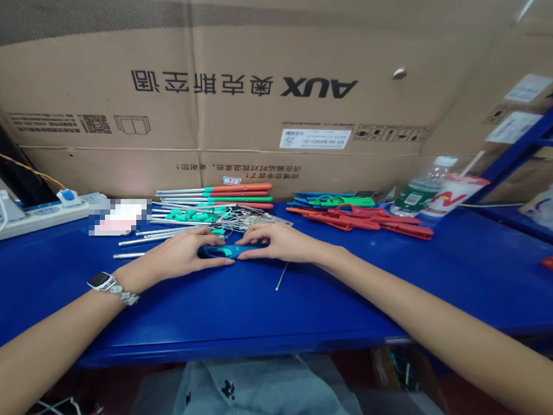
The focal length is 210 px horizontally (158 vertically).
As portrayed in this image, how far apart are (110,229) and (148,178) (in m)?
0.173

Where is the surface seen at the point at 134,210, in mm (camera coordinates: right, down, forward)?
(-308, 7, 408)

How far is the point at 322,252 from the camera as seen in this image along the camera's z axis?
0.299 meters

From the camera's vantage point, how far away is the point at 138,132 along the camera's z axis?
36.9 centimetres

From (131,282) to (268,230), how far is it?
201 mm

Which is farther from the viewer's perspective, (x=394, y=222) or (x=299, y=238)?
(x=394, y=222)

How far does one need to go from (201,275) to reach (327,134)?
17.05 inches

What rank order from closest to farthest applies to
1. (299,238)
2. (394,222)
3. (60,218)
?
(299,238) < (60,218) < (394,222)

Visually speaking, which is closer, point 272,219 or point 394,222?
point 272,219

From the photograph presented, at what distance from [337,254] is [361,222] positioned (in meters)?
0.219

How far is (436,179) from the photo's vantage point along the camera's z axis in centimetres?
54.3

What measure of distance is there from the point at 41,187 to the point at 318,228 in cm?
65.5

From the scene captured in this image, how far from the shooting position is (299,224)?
0.513 meters

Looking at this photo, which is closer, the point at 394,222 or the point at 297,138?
the point at 297,138

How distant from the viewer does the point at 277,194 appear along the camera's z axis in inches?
22.01

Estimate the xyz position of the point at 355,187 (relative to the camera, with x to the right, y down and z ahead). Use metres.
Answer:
(0.204, -0.067, 0.610)

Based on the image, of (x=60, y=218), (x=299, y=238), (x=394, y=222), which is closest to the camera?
(x=299, y=238)

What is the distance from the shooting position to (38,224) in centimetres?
32.4

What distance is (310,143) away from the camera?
0.474m

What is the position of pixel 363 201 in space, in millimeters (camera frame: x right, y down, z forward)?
(206, -17, 562)

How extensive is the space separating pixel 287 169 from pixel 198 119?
0.237 m

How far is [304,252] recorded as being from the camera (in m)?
0.300

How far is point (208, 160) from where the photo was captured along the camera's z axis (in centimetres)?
45.0
